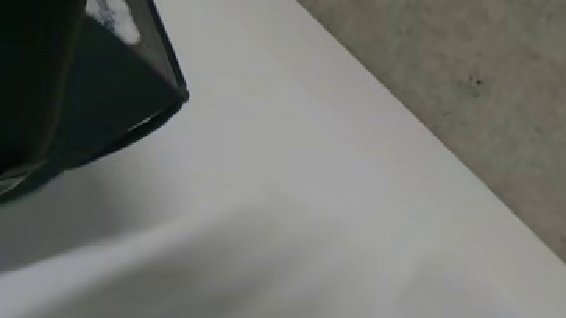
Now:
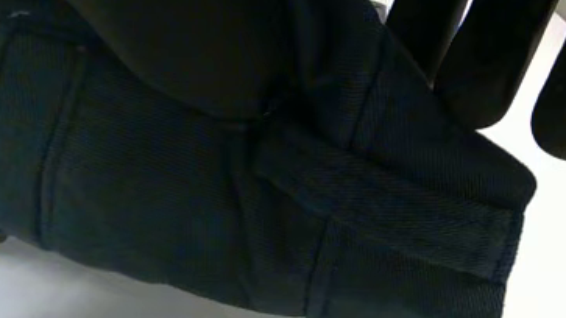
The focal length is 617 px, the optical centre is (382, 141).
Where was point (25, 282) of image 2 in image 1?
out of view
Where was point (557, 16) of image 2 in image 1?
[353, 60]
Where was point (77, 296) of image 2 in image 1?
out of view
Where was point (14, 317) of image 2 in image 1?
out of view
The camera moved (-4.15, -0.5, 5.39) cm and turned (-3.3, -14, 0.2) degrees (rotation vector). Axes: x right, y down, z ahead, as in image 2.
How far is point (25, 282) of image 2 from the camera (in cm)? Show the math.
Match in image 1: out of view, so can't triangulate
Depth ~ 14.5 cm
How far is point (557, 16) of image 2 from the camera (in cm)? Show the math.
Match in image 1: (353, 60)
Lens distortion: small
Without the rotation = (353, 60) rotated by (3.3, 14, -0.2) degrees = (506, 21)
Disparity in x = 506 - 557 = -51 px
Pixels from centre = 506 - 382 = 124 px
Depth = (focal length * move right - pixels from centre * move ahead) / disparity = (617 * (-4.15) - 124 * 5.39) / (-51) = (-2560.55 - 668.36) / (-51) = -3228.91 / (-51) = 63.3 cm
